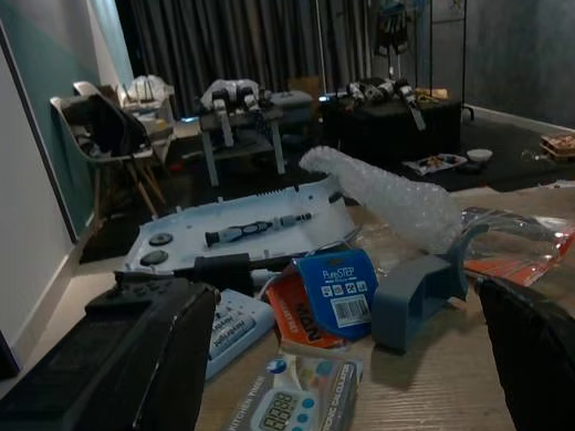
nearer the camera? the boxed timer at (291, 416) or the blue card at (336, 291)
Pretty sure it's the boxed timer.
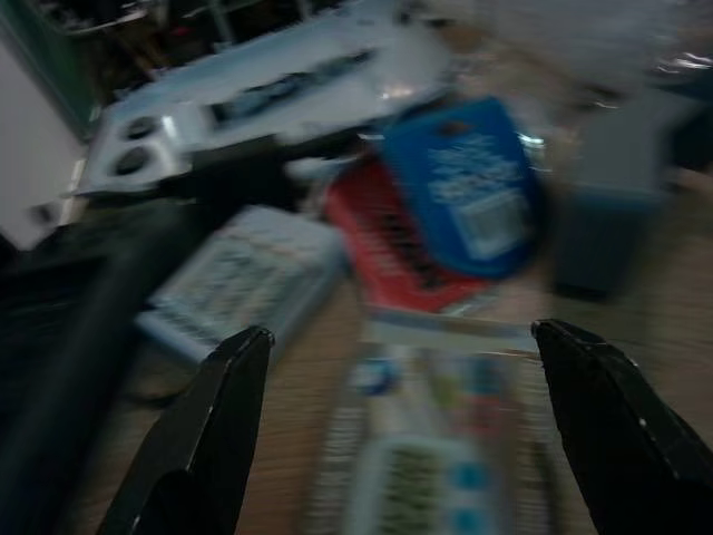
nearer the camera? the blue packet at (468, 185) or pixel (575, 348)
Pretty sure it's pixel (575, 348).
